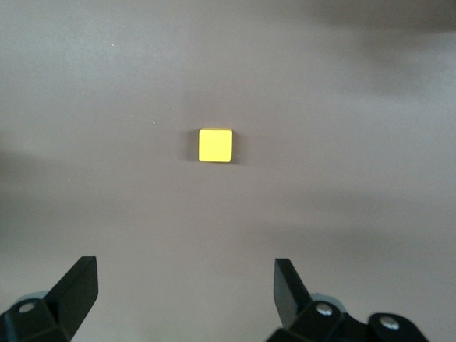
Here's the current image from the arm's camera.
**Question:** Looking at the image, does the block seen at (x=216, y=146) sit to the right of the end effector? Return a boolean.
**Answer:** True

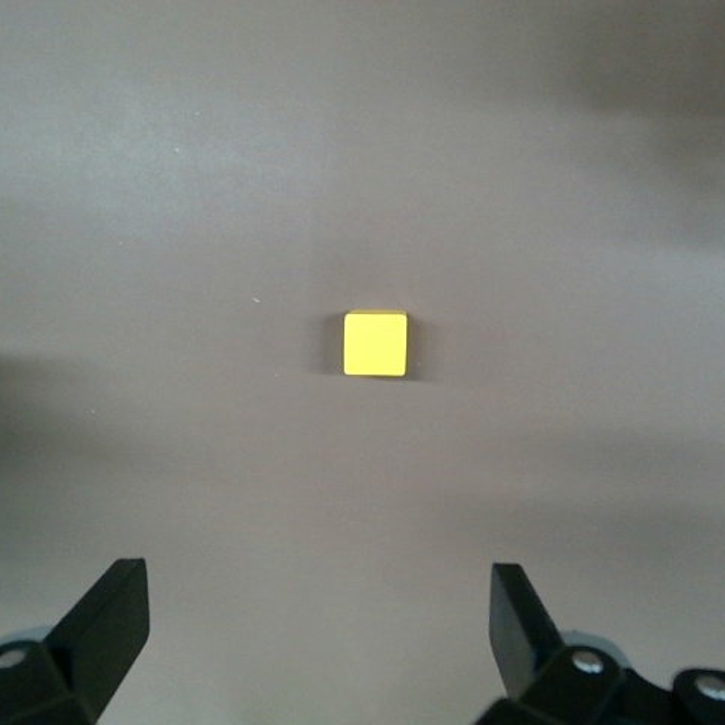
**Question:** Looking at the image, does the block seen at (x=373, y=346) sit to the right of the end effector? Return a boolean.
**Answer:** True

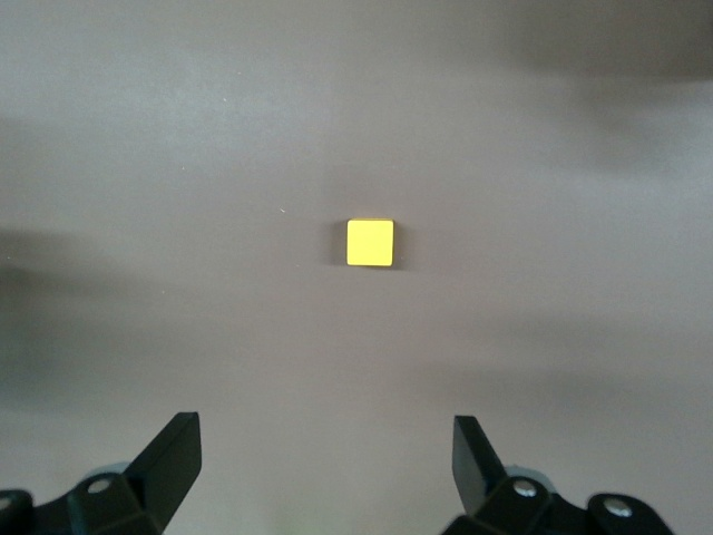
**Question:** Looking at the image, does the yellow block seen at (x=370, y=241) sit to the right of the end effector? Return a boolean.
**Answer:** True

